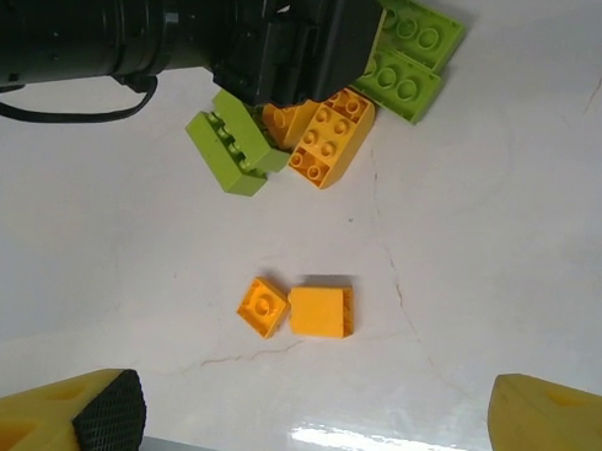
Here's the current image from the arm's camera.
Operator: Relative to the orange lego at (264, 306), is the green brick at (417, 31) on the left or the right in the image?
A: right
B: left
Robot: A
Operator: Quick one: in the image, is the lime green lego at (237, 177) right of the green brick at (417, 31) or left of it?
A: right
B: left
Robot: B
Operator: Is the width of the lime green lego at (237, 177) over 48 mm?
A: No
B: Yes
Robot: A
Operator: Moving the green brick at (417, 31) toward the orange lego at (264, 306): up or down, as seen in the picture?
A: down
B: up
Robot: A
